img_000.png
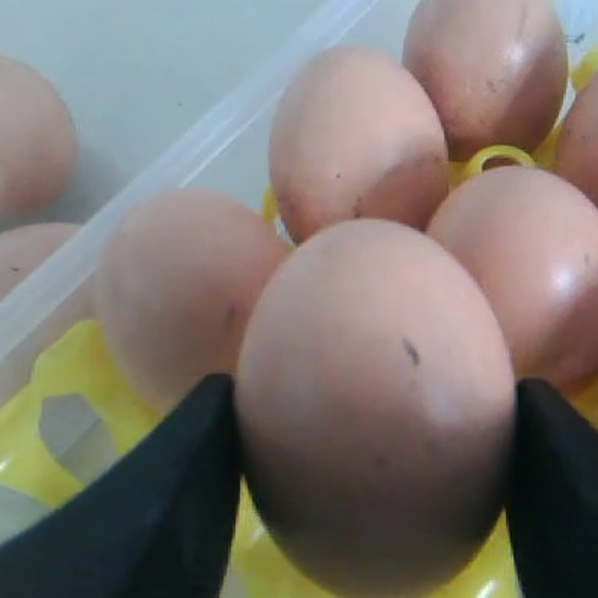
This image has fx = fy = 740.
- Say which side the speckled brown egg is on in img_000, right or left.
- Right.
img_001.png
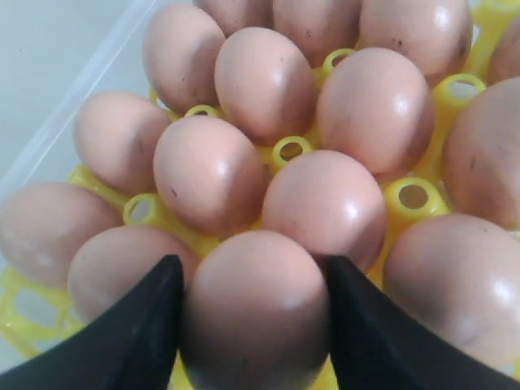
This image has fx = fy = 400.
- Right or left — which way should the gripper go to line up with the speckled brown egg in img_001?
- Left.
